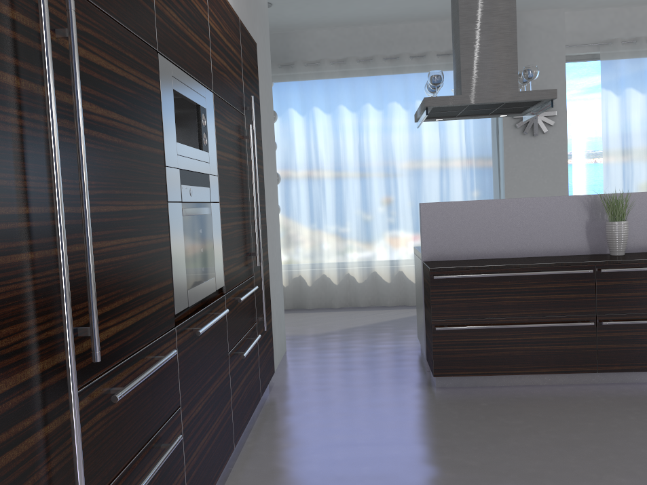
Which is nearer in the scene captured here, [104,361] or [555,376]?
[104,361]

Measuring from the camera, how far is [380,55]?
7377 mm

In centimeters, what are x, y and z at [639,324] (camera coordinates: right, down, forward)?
(212, 55, 407)

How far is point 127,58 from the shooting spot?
6.14 feet

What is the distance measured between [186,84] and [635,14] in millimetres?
6741

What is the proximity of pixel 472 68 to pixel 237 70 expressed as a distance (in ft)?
6.30

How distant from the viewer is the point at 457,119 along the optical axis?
5410mm

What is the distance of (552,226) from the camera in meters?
4.53

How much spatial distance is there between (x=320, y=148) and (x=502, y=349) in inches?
162

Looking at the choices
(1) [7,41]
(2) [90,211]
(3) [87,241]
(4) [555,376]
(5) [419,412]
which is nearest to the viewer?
(1) [7,41]

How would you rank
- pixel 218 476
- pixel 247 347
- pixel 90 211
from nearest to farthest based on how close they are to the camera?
pixel 90 211 < pixel 218 476 < pixel 247 347

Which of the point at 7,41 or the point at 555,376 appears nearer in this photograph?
the point at 7,41

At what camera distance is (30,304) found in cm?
127

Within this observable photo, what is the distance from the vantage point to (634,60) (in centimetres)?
722

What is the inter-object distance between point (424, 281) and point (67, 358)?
3451mm

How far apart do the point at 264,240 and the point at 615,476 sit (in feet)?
8.33

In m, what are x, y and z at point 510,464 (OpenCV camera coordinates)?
(0.92, 1.09, 2.98)

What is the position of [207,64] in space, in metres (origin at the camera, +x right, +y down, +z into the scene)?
(-0.55, -0.85, 2.86)

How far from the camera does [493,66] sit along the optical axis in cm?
454

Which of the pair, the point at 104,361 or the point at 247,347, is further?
the point at 247,347

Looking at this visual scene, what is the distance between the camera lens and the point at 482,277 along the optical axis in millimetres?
4116

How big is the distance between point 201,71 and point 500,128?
5489 mm

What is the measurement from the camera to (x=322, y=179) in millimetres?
7571
